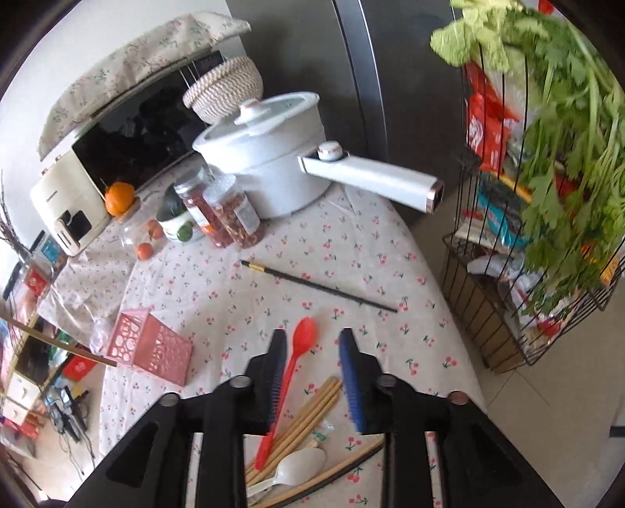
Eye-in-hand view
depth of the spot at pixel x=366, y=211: 38.4 centimeters
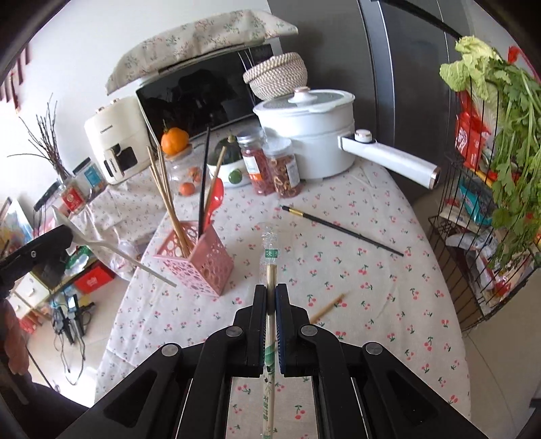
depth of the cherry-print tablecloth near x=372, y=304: 24.8 centimeters
